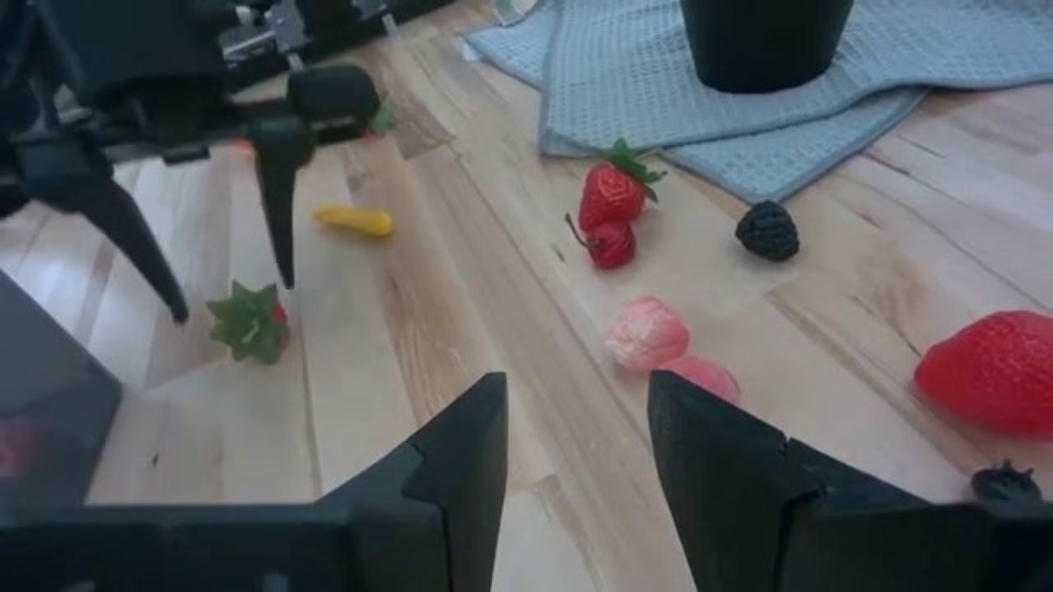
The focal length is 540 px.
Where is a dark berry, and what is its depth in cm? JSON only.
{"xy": [765, 232], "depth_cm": 22.9}
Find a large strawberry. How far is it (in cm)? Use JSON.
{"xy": [619, 180], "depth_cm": 26.1}
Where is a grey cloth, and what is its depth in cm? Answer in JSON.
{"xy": [984, 50], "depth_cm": 29.3}
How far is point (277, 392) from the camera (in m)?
0.257
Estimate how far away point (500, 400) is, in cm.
9.1
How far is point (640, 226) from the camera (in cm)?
27.4
